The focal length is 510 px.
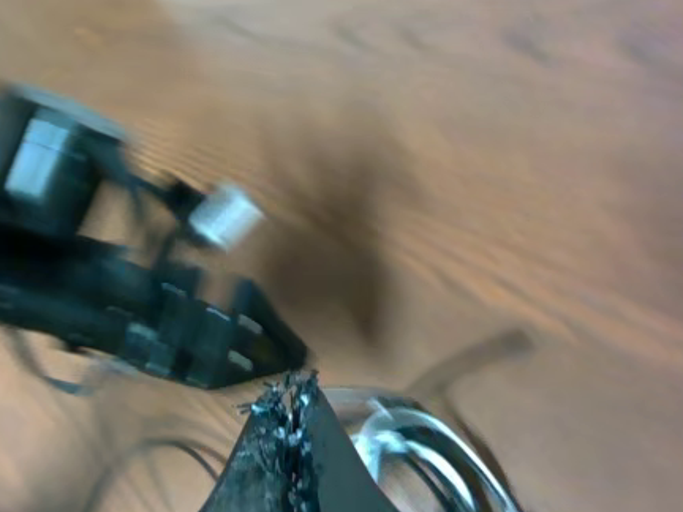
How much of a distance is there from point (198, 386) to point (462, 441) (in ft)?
0.58

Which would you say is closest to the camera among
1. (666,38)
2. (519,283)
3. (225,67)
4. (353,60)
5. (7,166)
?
(7,166)

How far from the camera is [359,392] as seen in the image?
1.255 ft

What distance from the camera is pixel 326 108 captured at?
53.6 centimetres

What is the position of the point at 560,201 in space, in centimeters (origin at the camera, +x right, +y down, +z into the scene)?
(15.8, -4.0, 39.8)

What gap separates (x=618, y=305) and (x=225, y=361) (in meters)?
0.25

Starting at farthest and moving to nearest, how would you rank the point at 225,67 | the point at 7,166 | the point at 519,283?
the point at 225,67 → the point at 519,283 → the point at 7,166

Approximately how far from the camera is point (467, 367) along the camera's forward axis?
36.5cm

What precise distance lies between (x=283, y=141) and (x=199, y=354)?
31.3cm

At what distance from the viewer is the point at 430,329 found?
0.39 m

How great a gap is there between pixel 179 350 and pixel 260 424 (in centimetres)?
20.3

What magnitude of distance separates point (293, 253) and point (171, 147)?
9.96 inches

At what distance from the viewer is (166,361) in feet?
0.89

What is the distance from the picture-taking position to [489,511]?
32.2 cm

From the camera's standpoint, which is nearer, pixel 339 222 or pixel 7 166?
pixel 7 166

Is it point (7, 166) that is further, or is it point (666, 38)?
point (666, 38)

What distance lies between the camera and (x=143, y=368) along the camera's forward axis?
288 millimetres

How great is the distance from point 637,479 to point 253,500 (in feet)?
1.03

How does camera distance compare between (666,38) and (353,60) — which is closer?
(666,38)

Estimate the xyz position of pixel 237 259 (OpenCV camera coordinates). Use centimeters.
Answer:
(-10.0, 0.4, 48.5)

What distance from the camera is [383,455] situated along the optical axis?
1.170 feet

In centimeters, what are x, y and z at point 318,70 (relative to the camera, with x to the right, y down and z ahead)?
(-2.7, -20.7, 56.9)

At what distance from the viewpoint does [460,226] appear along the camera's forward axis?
417 mm
